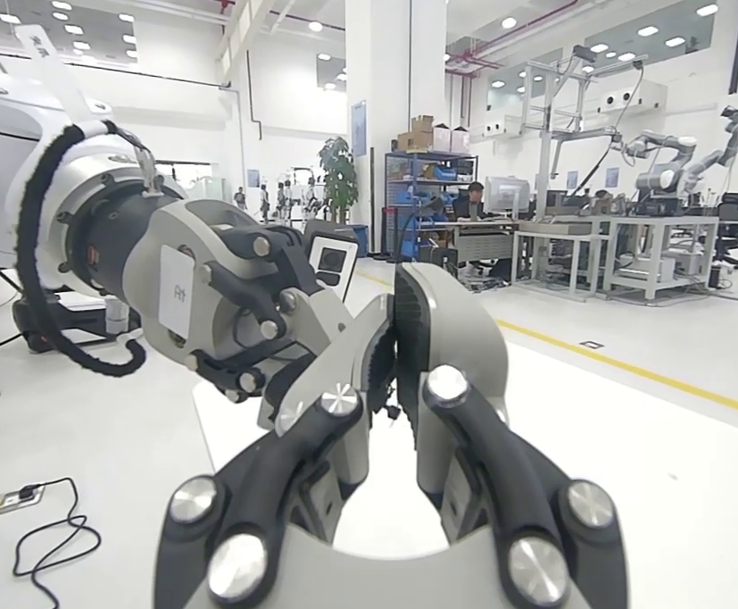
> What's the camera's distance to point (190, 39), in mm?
6965 mm from the camera.
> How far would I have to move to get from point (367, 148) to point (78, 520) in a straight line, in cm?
449.6 cm
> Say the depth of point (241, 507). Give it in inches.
Approximately 2.7 in.
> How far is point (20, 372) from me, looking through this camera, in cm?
About 235.7 cm.
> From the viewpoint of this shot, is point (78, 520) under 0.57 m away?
No.
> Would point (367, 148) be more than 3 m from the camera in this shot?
Yes.
